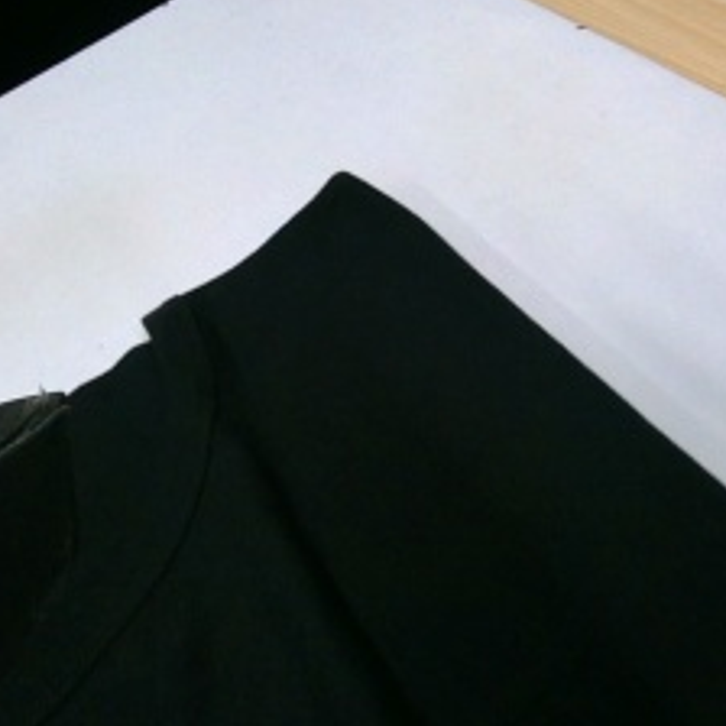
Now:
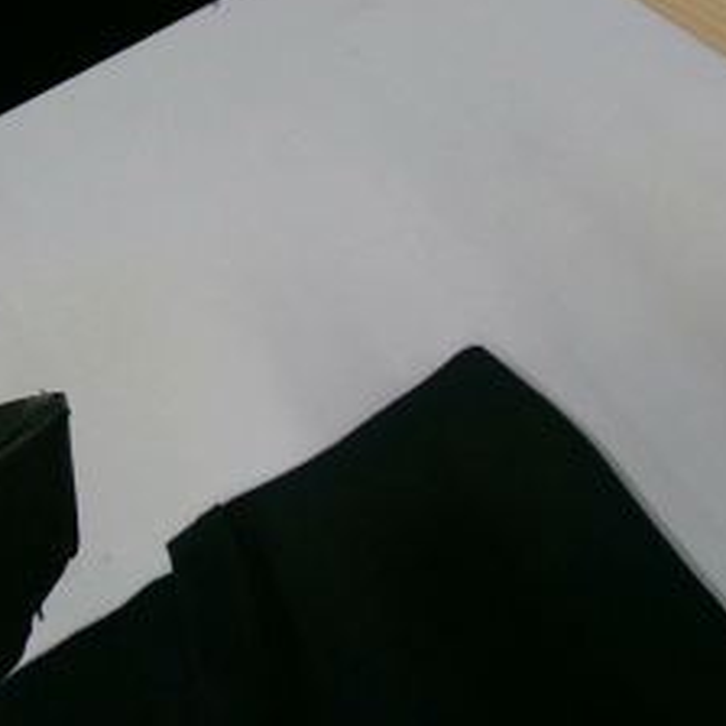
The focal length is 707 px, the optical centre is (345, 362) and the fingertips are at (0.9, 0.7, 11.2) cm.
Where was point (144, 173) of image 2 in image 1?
[114, 116]
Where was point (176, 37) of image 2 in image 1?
[134, 27]
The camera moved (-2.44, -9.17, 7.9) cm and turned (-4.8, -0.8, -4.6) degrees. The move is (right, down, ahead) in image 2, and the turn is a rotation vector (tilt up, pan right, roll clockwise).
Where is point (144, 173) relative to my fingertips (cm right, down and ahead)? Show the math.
In image 1: (114, 116)
Lens distortion: small
With the camera's turn undone = (114, 116) rotated by (4.8, 0.8, 4.6) degrees = (141, 31)
Parallax in y = 31 - 173 = -142 px
Pixels from centre = 31 - 362 = -331 px
Depth = (focal length * move down - pixels from centre * move ahead) / parallax = (707 * (-9.17) - (-331) * 7.9) / (-142) = (-6483.19 - (-2614.9)) / (-142) = -3868.29 / (-142) = 27.2 cm
Right of the camera = (x - centre x) * depth / focal length = (144 - 345) * 27.2 / 707 = -7.7 cm
Down from the camera = (y - centre y) * depth / focal length = (173 - 362) * 27.2 / 707 = -7.3 cm
Offset = (right, down, depth) - fingertips = (-7.7, -7.3, 27.2) - (0.9, 0.7, 11.2) = (-8.6, -8.0, 16.0) cm
Would closing now pinch that exact spot? no
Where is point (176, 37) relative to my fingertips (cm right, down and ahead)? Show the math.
In image 1: (134, 27)
Lens distortion: small
With the camera's turn undone = (134, 27) rotated by (4.8, 0.8, 4.6) degrees = (166, -64)
Parallax in y = -64 - 37 = -101 px
Pixels from centre = -64 - 362 = -426 px
Depth = (focal length * move down - pixels from centre * move ahead) / parallax = (707 * (-9.17) - (-426) * 7.9) / (-101) = (-6483.19 - (-3365.4)) / (-101) = -3117.79 / (-101) = 30.9 cm
Right of the camera = (x - centre x) * depth / focal length = (176 - 345) * 30.9 / 707 = -7.4 cm
Down from the camera = (y - centre y) * depth / focal length = (37 - 362) * 30.9 / 707 = -14.2 cm
Offset = (right, down, depth) - fingertips = (-7.4, -14.2, 30.9) - (0.9, 0.7, 11.2) = (-8.3, -14.9, 19.7) cm
Would closing now pinch that exact spot? no
